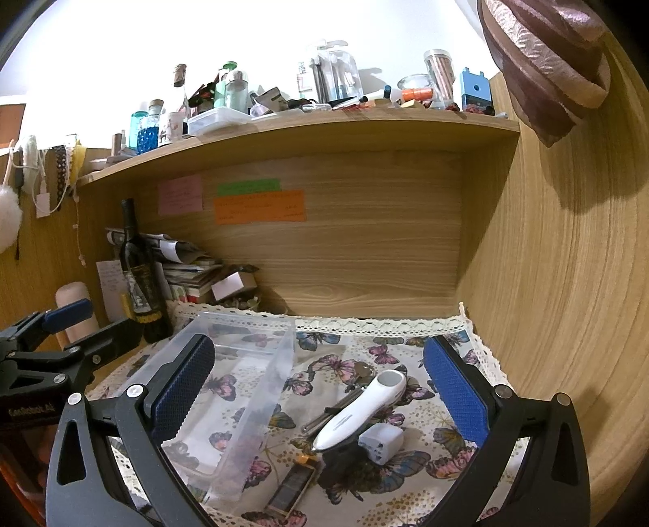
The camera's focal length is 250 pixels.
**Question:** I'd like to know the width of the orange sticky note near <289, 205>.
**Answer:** 6.0 cm

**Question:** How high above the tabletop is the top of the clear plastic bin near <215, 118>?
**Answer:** 35.5 cm

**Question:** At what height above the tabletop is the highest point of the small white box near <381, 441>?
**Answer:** 3.4 cm

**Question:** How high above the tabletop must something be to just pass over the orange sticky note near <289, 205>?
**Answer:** 24.4 cm

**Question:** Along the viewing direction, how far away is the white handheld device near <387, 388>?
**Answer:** 26.7 cm

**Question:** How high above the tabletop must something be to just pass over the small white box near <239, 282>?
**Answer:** 9.9 cm

